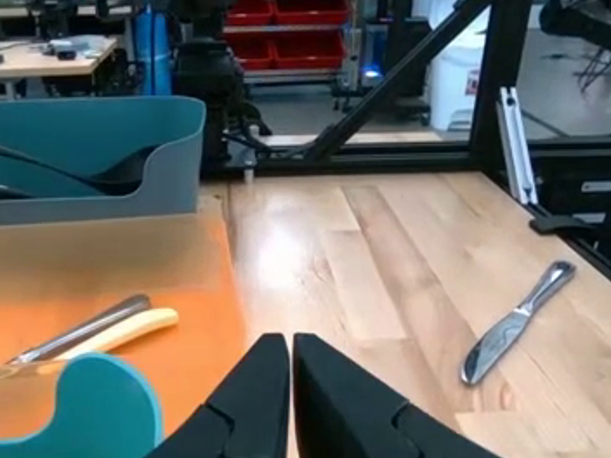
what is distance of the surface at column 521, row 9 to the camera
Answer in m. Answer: 0.702 meters
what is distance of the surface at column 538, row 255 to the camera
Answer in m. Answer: 0.567 meters
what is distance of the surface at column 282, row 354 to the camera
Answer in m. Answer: 0.093 meters
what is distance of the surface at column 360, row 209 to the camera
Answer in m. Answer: 0.655 meters
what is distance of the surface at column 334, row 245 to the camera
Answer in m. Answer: 0.570 meters
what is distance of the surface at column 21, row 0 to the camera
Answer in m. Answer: 3.296 meters
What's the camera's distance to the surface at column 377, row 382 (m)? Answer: 0.082 meters
